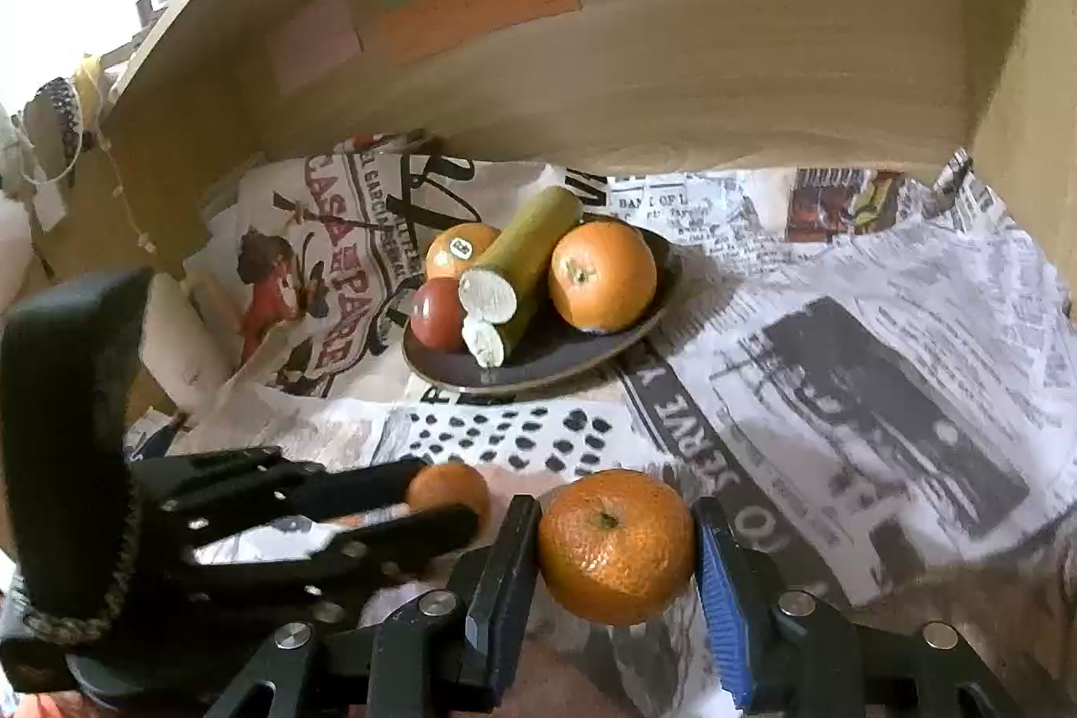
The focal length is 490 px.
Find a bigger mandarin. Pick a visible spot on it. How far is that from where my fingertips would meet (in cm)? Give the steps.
Where the fingertips would meet: pixel (615, 528), depth: about 12.9 cm
Bigger mandarin: pixel (616, 546), depth: about 9.7 cm
Forward = object depth - fingertip depth = 9.7 - 12.9 = -3.2 cm
Right of the fingertips: about 0.0 cm
Down from the fingertips: about -0.5 cm
Total distance = sqrt(forward^2 + right^2 + down^2) = sqrt((-3.2)^2 + 0.0^2 + (-0.5)^2) = 3.2 cm
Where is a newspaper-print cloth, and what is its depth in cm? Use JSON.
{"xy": [864, 376], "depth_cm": 22.9}
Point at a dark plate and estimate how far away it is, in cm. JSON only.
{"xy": [602, 352], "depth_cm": 26.1}
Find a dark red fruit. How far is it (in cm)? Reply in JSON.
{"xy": [437, 315], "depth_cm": 28.8}
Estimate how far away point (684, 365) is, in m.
0.27
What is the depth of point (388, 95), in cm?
40.6
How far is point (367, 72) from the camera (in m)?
0.39
